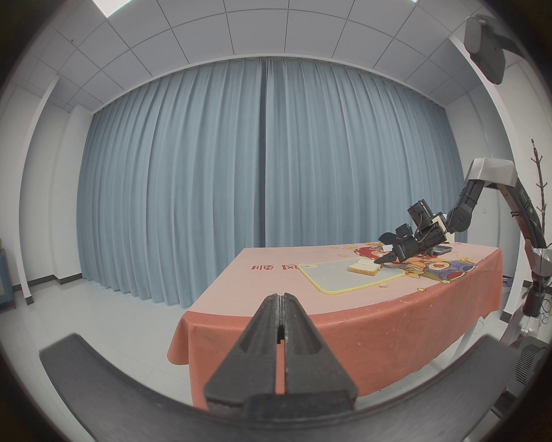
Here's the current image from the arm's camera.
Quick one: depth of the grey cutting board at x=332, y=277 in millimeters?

344

